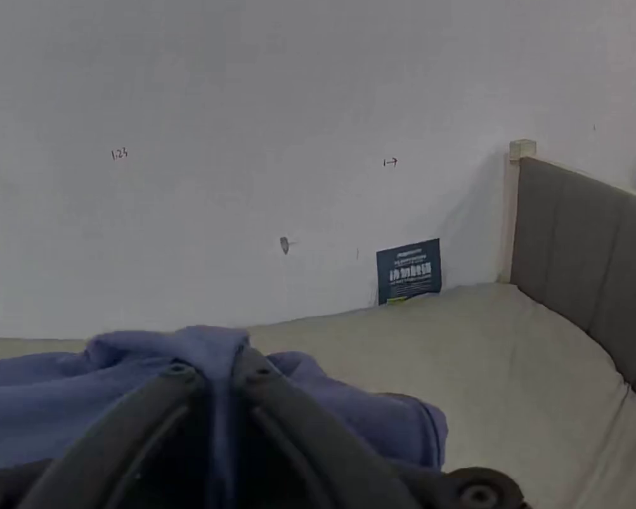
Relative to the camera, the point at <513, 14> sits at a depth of 717 mm.
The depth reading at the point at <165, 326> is 886 mm.
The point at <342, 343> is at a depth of 793 mm.
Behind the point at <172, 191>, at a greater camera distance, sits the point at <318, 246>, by 117 mm.
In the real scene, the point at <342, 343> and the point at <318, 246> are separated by 236 mm, point to point.
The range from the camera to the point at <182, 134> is 703 mm.
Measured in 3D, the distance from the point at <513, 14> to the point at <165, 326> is 1227 mm.
